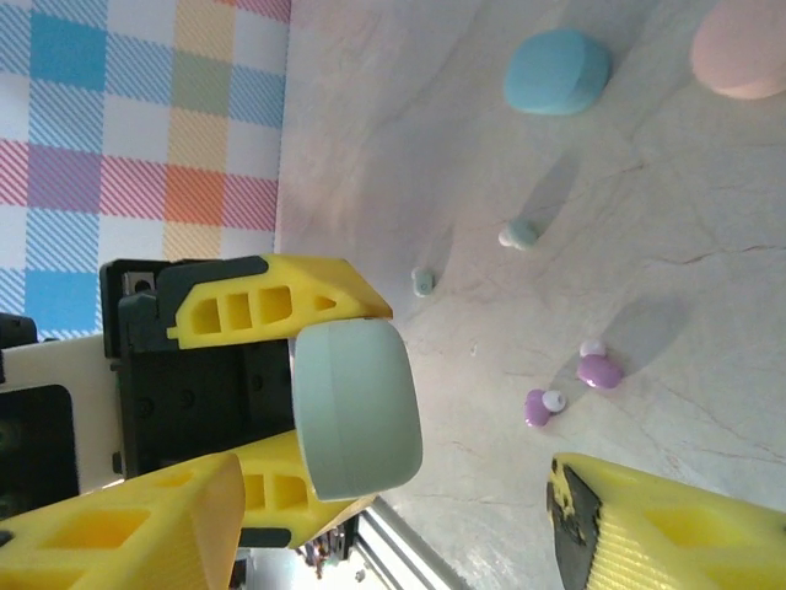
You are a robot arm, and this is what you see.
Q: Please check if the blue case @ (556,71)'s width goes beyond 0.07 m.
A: No
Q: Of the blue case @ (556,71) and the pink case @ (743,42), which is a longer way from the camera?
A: The blue case
